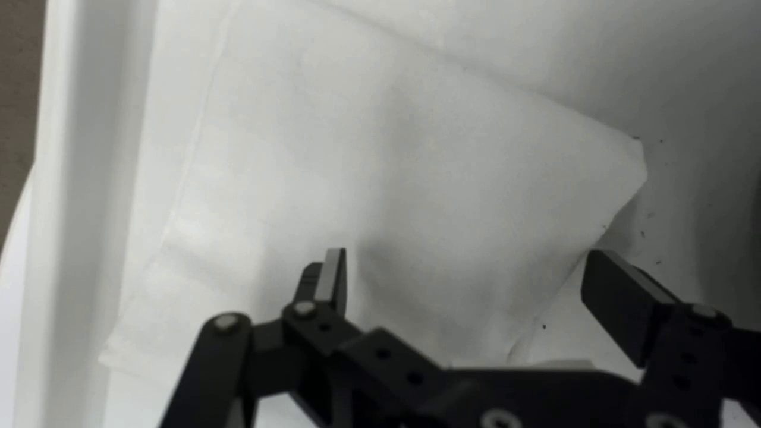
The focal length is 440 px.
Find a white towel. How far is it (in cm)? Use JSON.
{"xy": [371, 152], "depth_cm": 15.9}
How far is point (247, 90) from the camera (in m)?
0.161
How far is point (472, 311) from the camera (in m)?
0.165
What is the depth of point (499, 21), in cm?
17.3
